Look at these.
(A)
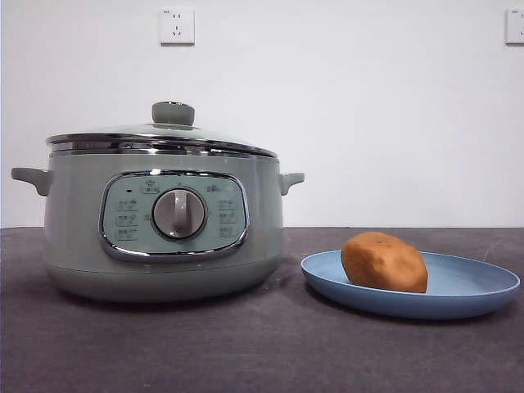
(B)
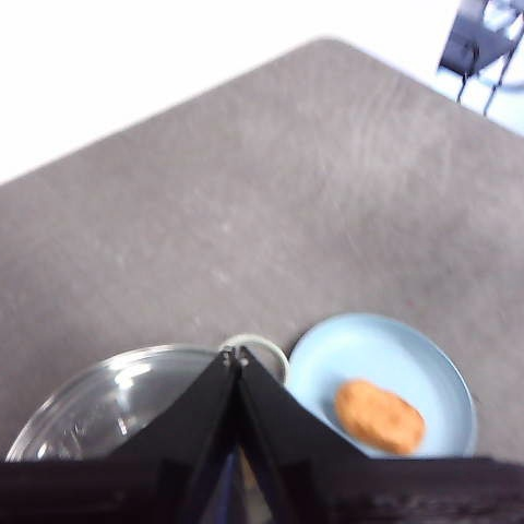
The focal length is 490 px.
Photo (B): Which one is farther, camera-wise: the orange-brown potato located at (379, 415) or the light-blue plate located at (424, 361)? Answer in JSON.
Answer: {"estimate": "light-blue plate"}
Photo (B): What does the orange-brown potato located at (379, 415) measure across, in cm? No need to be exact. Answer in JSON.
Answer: {"estimate_cm": 6}
